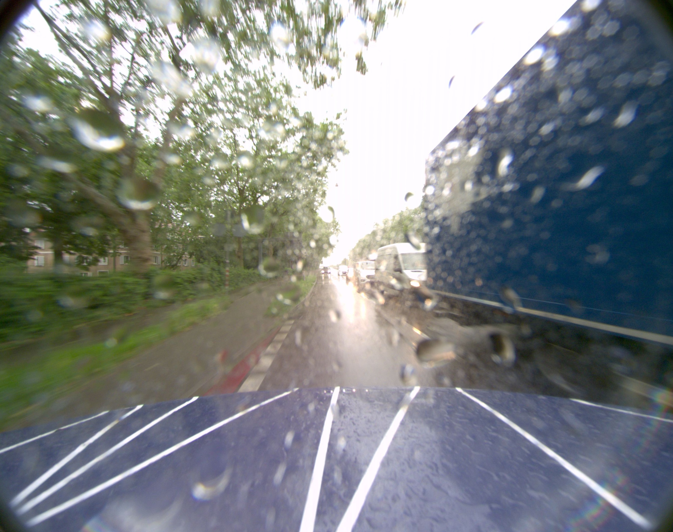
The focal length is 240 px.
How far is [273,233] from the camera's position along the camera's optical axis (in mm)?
33743

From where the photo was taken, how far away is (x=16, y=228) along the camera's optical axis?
14.3 m

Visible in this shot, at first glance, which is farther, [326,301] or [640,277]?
[326,301]

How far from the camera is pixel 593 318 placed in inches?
78.5

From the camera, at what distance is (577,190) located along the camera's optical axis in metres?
2.10

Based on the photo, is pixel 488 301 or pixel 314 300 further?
pixel 314 300

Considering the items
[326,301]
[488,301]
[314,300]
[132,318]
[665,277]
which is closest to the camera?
[665,277]

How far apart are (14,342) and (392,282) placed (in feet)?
34.4

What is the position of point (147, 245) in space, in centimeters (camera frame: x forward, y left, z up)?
(885, 713, 85)

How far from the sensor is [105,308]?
712 cm

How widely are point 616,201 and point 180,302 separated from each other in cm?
1170

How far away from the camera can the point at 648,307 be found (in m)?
1.68

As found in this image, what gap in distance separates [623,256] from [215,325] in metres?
7.75

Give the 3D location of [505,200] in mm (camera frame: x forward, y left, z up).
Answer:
(2924, -2081, 840)

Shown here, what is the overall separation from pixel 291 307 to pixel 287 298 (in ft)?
4.65

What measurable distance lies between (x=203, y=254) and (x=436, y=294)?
46.4m

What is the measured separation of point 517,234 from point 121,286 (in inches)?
400

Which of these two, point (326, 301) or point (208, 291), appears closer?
point (326, 301)

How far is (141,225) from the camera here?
340 inches

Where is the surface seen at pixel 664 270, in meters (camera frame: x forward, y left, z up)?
(1.59, -2.20, -0.01)

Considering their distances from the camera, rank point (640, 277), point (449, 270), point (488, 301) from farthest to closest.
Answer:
1. point (449, 270)
2. point (488, 301)
3. point (640, 277)

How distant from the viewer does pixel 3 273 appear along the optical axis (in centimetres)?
478

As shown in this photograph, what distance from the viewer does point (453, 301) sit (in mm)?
4157
